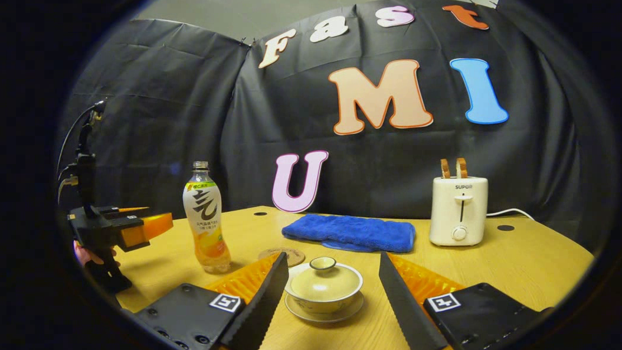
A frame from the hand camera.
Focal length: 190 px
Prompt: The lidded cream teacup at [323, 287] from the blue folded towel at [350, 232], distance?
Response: 11.5 inches

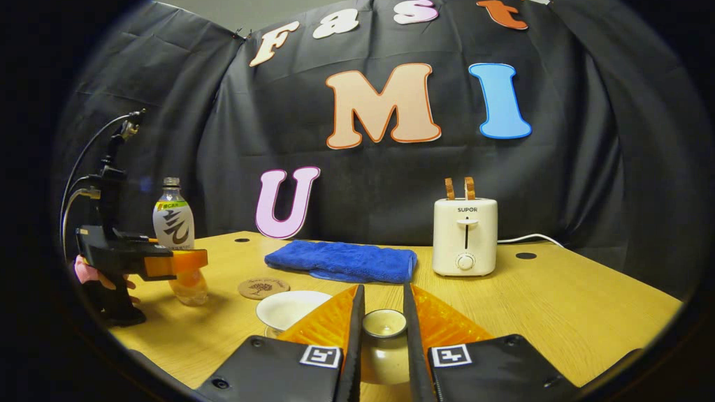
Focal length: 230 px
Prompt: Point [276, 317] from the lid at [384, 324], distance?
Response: 5.7 inches

